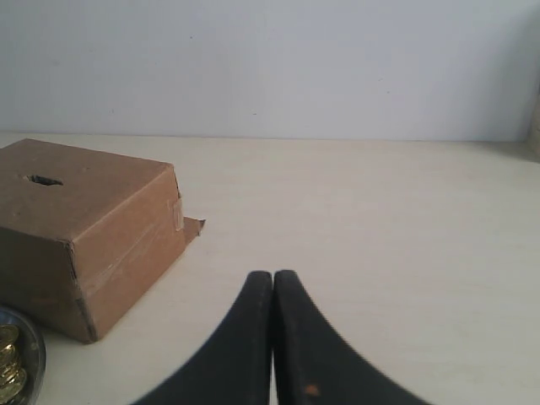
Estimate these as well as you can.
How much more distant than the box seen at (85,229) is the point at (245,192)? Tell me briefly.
Close to 24.1 cm.

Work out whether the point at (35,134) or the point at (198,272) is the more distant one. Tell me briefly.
The point at (35,134) is the more distant one.

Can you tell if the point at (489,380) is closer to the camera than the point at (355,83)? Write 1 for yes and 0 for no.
1

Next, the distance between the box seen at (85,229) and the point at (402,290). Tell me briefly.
About 27.9 cm, straight-line.

